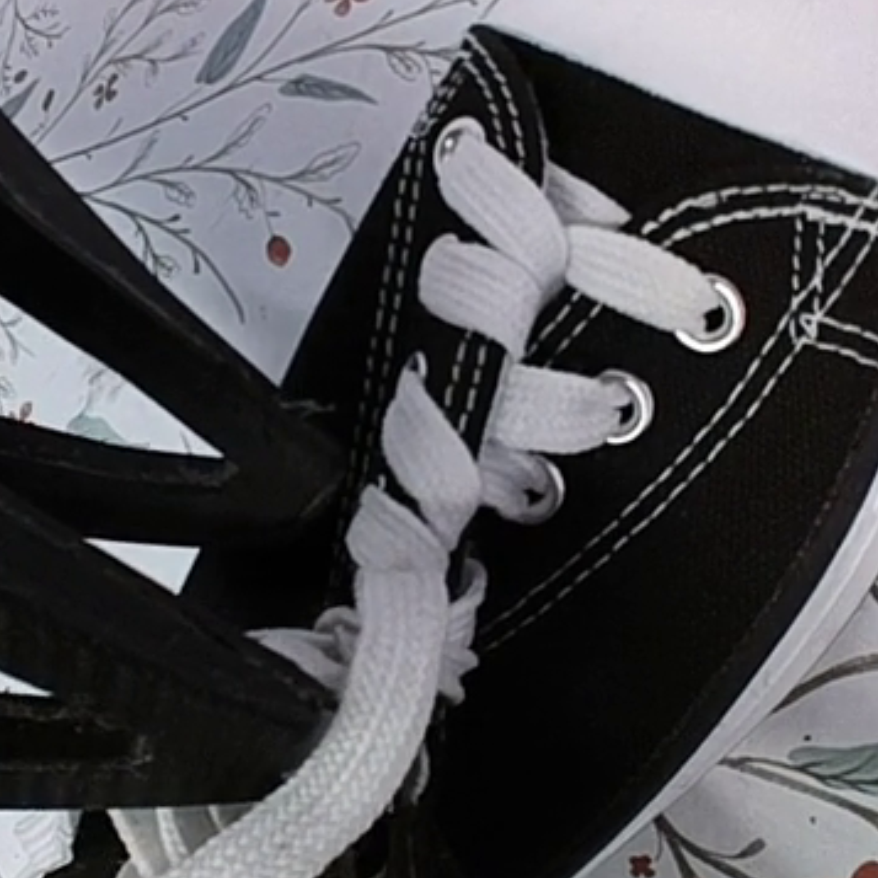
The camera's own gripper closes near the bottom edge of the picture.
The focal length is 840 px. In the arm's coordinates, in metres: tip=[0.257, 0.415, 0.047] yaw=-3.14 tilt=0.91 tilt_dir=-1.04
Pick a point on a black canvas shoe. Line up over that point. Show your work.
Black canvas shoe: at (726, 52)
Where the gripper would land: (361, 851)
Offset right in the picture ≈ 0.057 m
Offset up in the picture ≈ 0.092 m
Picture right, in the arm's axes = (cos(yaw), sin(yaw)) = (cos(-3.14), sin(-3.14)) = (-1.000, -0.002)
Picture up, in the arm's axes = (-sin(yaw), cos(yaw)) = (0.002, -1.000)
Move = offset right · picture right + offset up · picture up = 0.057 · (-1.000, -0.002) + 0.092 · (0.002, -1.000) = (-0.057, -0.092) m
Goal = tip + move = (0.257, 0.415) + (-0.057, -0.092) = (0.200, 0.323) m
Length of the move = √((-0.057)² + (-0.092)²) = 0.108 m
Lined up already (within 0.02 m)? 0.108 ≥ 0.02, so no
